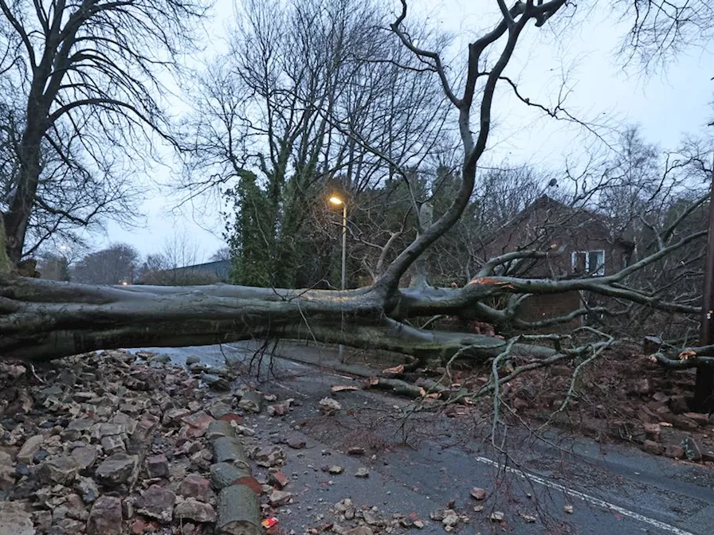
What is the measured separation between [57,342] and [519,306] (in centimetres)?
781

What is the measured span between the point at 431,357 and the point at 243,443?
3604 millimetres

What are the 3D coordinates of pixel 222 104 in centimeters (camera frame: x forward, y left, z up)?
(1688, 490, 594)

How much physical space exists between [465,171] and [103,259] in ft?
150

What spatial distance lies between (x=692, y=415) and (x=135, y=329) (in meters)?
7.30

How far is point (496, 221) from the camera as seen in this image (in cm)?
1570

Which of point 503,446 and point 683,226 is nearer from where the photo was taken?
point 503,446

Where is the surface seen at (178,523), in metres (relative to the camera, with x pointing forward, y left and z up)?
(2.91, 1.13, -1.61)

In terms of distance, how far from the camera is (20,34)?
10778mm

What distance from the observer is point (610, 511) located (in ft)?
12.3

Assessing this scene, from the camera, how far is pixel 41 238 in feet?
47.0

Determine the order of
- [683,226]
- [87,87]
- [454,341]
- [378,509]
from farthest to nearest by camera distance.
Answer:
[683,226], [87,87], [454,341], [378,509]

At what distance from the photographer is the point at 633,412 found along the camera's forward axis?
6.23 m

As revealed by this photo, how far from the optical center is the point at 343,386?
8.18 m

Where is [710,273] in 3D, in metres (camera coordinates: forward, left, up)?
(6.11, -4.57, -0.08)

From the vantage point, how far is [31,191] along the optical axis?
11339 millimetres

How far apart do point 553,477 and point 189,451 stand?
335 cm

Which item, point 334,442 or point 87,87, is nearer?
point 334,442

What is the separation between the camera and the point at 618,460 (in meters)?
5.06

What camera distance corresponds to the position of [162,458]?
11.8ft

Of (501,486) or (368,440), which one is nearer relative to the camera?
(501,486)

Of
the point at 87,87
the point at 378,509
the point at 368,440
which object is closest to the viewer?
the point at 378,509

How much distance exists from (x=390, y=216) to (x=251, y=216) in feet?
17.2
